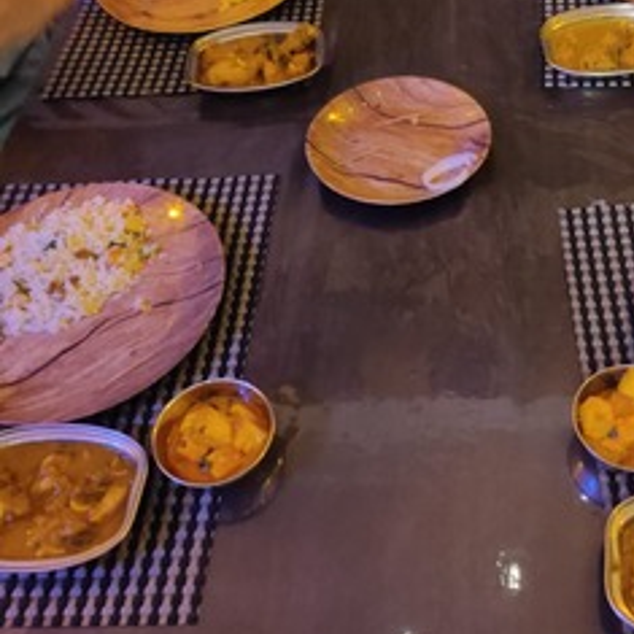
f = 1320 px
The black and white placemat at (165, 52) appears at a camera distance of 1.46 metres.
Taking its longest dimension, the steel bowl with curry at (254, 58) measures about 0.15 metres.
